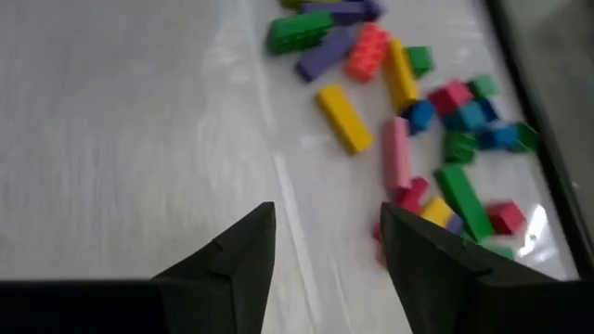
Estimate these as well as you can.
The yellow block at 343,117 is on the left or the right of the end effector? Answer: Right, that's it.
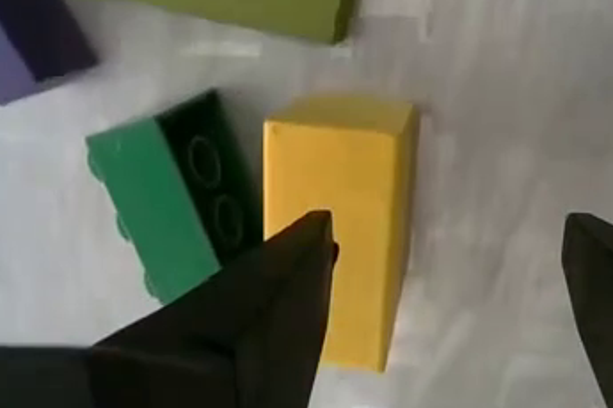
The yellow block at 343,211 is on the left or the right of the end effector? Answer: Left, that's it.
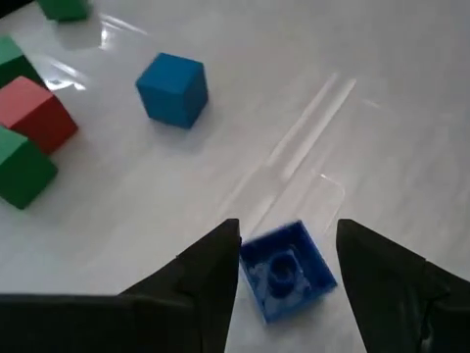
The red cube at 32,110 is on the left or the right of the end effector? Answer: Left, that's it.
